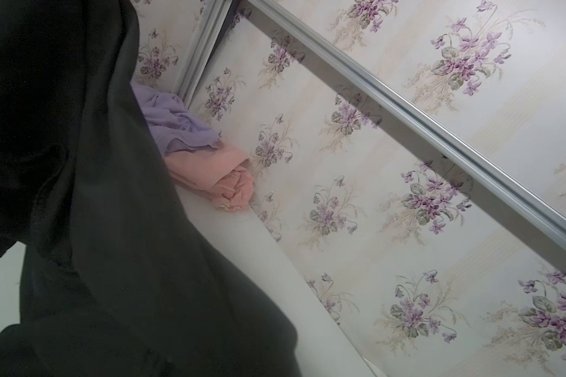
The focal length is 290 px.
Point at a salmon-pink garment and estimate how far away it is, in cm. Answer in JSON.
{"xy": [211, 171], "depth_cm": 62.4}
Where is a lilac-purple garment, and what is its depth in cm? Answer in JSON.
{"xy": [179, 132], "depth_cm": 66.7}
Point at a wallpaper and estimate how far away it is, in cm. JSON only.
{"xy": [492, 334], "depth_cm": 47.5}
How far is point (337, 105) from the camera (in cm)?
63.9
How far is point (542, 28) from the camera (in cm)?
43.5
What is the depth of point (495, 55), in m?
0.47
